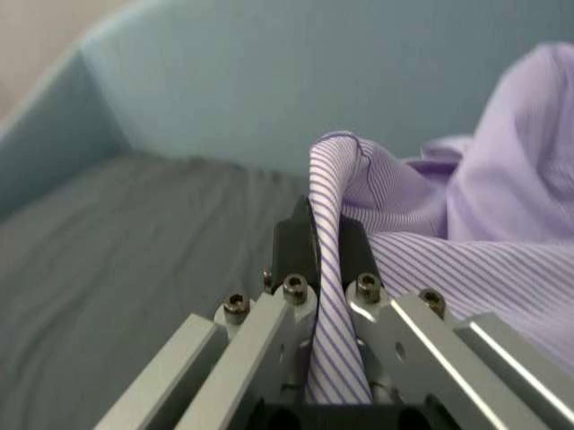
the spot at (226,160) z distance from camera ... 81 cm
